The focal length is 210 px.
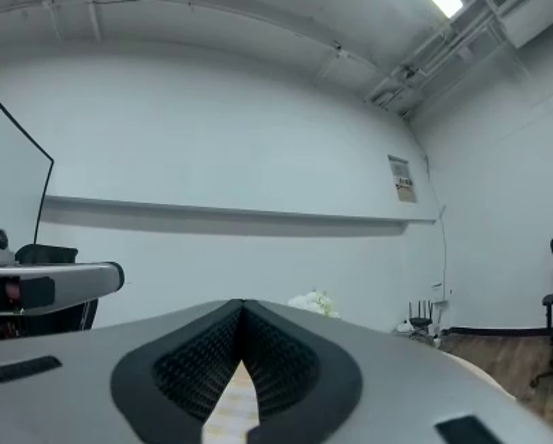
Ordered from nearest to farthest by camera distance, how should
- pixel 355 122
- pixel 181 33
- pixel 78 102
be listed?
pixel 78 102 → pixel 181 33 → pixel 355 122

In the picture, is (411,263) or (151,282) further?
(411,263)

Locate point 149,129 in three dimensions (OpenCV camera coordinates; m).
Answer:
(-0.862, -0.631, 1.169)

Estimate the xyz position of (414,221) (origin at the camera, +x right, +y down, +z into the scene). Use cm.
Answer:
(157.6, 1.7, 220.0)

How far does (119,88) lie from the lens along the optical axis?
110.5cm

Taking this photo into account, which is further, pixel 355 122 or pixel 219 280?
pixel 355 122

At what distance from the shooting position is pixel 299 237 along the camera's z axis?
1.658 meters

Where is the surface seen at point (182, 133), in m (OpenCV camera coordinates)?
(-0.647, -0.615, 1.264)

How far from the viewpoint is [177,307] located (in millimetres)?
1198

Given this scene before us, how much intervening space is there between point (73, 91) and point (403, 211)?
3229 millimetres

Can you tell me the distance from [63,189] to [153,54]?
1.381m

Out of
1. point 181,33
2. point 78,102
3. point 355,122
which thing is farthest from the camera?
point 355,122

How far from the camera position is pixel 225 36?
142.6 centimetres

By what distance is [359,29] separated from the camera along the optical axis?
1575 millimetres

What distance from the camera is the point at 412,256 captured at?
219.7 cm

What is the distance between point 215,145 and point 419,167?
2598mm

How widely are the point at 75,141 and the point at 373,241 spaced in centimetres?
260.9

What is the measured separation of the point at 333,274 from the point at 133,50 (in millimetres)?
2650

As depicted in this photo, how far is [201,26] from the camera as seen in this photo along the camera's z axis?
4.222 feet

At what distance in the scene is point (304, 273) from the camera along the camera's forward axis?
5.299ft

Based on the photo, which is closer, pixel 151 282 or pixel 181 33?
pixel 151 282

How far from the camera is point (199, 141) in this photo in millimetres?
1306

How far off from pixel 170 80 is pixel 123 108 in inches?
18.08
